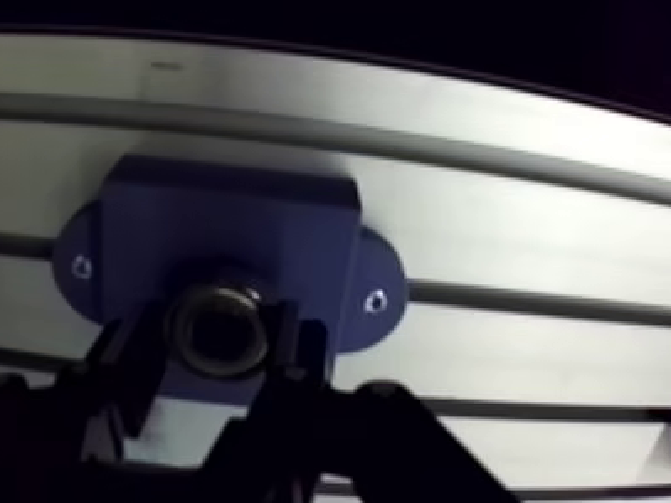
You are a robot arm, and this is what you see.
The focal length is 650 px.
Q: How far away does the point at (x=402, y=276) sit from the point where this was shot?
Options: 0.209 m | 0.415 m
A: 0.209 m
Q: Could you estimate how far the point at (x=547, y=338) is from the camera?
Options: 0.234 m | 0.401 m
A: 0.234 m
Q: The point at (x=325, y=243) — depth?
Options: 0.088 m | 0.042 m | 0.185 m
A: 0.185 m
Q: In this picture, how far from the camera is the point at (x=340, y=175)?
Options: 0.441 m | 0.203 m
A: 0.203 m
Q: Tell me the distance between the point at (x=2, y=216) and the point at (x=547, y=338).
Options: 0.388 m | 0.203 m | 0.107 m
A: 0.203 m
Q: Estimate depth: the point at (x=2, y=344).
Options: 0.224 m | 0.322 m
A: 0.224 m
